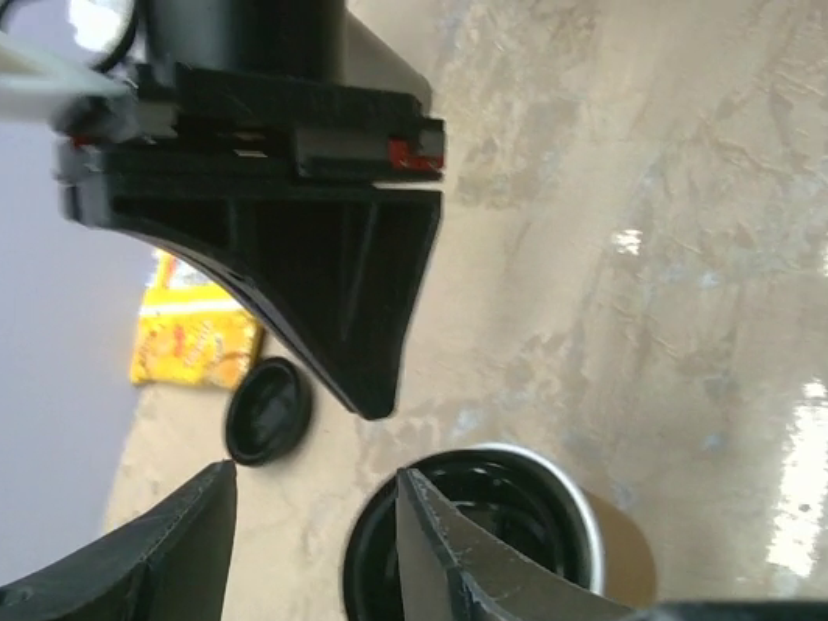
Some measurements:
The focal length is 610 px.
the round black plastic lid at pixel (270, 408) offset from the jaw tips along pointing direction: 231 mm
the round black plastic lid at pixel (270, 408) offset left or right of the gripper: left by 53 mm
